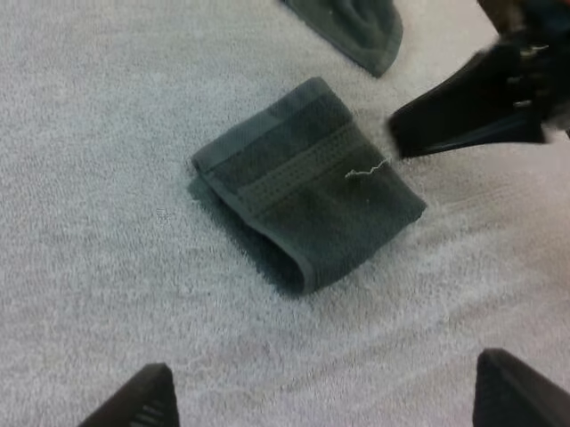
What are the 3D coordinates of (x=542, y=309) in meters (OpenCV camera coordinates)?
(0.207, 0.073, 0.461)

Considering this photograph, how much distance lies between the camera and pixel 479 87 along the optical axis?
296 millimetres

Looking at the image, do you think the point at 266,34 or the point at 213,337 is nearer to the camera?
the point at 213,337

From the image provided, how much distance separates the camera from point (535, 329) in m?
0.445

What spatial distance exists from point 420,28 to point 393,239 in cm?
26.8

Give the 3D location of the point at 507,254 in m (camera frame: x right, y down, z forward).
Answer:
(0.180, 0.027, 0.469)

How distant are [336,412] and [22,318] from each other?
18.1cm

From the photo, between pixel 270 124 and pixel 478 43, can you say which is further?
pixel 478 43

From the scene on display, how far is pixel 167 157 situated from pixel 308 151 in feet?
0.327

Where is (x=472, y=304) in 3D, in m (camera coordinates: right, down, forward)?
(0.135, 0.063, 0.422)

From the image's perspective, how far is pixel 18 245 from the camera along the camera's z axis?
0.928 feet

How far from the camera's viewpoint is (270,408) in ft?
1.010

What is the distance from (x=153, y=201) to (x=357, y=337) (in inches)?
6.19

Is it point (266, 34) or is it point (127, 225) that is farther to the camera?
point (266, 34)

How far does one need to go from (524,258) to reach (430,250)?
0.107m

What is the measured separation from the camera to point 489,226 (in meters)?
0.474

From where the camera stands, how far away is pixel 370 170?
414mm

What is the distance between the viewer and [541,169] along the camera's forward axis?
555 millimetres

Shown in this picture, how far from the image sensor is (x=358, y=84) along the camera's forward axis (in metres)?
0.476

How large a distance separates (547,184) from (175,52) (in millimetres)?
382

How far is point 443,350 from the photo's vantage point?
38.8cm
